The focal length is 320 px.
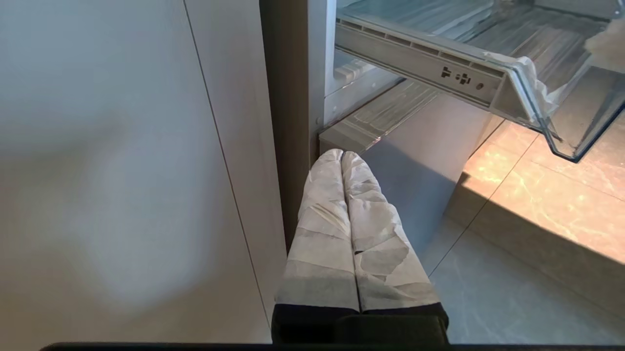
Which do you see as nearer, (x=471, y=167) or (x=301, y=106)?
(x=301, y=106)

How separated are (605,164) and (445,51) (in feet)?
5.824

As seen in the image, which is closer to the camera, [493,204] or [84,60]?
[84,60]

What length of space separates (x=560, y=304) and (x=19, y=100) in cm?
141.7

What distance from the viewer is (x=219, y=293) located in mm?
464

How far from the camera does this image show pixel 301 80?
34.9 centimetres

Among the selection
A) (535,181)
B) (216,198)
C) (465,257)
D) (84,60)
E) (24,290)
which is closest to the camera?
(84,60)

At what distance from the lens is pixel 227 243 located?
41.7 centimetres

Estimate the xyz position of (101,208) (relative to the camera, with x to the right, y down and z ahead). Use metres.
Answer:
(-0.173, 0.026, 0.262)

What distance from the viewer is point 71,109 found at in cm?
20.9

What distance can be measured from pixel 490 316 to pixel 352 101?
0.975m

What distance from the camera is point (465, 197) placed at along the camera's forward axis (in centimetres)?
137.8

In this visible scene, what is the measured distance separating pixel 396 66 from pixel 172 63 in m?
0.236

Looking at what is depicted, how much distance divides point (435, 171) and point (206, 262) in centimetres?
51.2

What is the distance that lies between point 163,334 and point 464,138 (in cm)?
70.3

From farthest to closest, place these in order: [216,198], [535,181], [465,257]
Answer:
1. [535,181]
2. [465,257]
3. [216,198]

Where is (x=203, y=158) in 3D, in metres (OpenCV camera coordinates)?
(-0.107, -0.019, 0.315)

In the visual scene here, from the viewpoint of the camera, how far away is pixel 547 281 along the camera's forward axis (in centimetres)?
111.3

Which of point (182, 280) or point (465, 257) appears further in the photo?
point (465, 257)

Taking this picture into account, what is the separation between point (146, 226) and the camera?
306 millimetres

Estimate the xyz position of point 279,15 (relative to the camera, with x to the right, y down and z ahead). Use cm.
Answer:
(-3.1, -15.8, 30.8)

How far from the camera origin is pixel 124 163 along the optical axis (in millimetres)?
256

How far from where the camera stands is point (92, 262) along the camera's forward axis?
28.1cm
